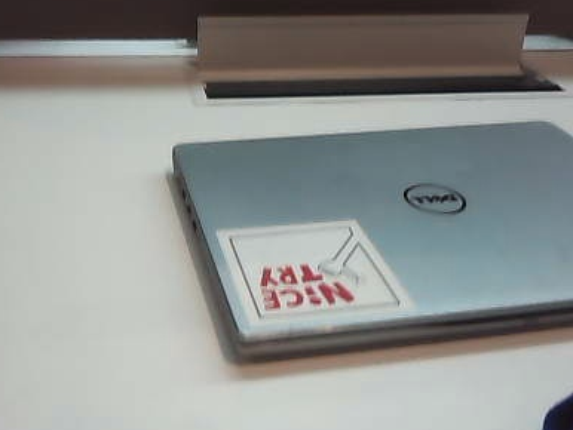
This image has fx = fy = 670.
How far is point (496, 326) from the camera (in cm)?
36.1
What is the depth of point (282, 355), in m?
0.348
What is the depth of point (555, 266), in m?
0.389
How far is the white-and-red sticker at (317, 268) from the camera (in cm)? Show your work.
Real size: about 8.8 cm
Endpoints: (234, 275), (385, 263)
Size in the image = sqrt((385 - 234)^2 + (275 - 263)^2) = 151 px
Depth = focal length * real size / size in the image = 670 * 8.8 / 151 = 39.0 cm
